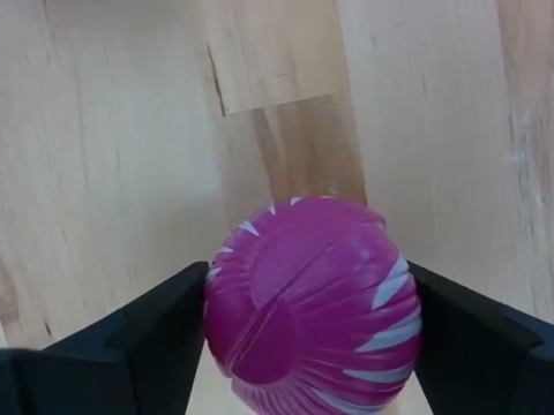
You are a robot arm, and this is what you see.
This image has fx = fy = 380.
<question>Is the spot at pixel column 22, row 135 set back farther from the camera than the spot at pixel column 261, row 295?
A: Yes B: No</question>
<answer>A</answer>
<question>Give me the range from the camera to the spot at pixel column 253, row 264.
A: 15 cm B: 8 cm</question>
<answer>B</answer>
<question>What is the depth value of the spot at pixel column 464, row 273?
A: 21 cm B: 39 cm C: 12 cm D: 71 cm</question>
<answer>C</answer>
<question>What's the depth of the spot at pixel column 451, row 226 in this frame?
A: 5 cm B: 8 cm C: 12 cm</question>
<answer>C</answer>
